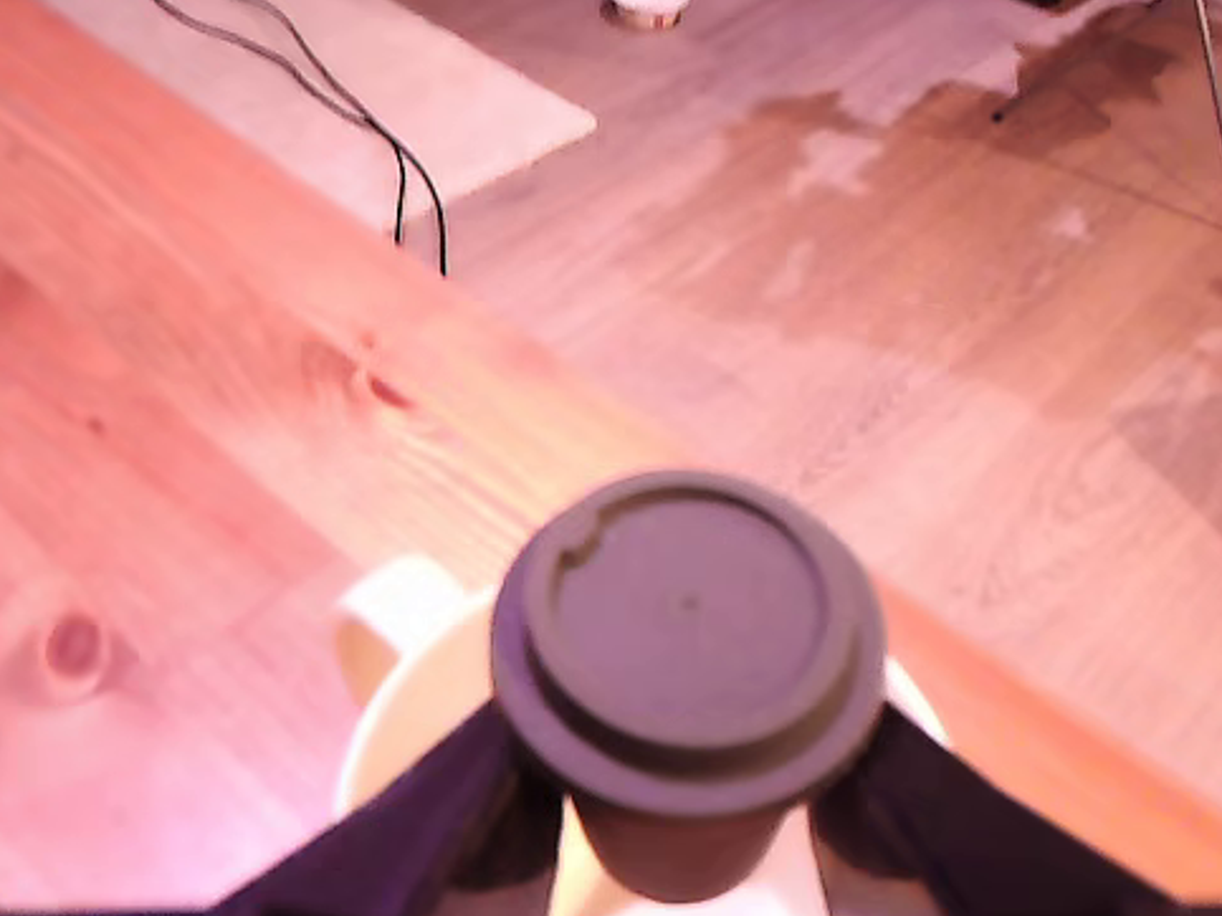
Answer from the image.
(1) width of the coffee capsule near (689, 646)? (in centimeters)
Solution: ~3.5 centimeters.
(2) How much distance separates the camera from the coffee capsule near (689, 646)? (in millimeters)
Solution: ~96 millimeters.
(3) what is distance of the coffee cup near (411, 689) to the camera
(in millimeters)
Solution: ~157 millimeters.
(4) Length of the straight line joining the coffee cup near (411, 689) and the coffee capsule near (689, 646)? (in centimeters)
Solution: ~7.2 centimeters.
